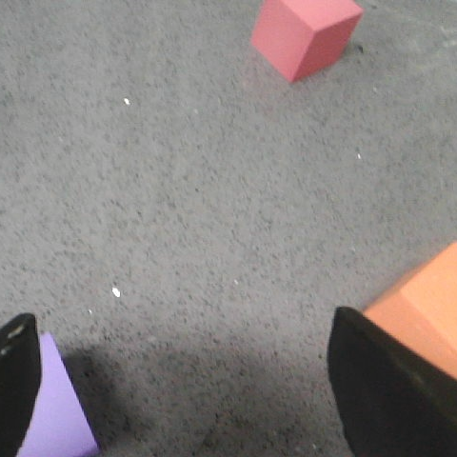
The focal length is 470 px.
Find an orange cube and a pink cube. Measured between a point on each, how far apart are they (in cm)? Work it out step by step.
Orange cube: pixel (438, 309), depth ≈ 27.3 cm
Pink cube: pixel (303, 35), depth ≈ 39.5 cm
Gap in the image plane ≈ 21.1 cm
Depth gap = 39.5 - 27.3 = 12.2 cm
Straight-line distance = sqrt(gap in the image plane^2 + depth gap^2) = sqrt(21.1^2 + 12.2^2) = 24.4 cm
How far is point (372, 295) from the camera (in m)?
0.341
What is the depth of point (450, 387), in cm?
7.6
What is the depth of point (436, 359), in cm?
27.7
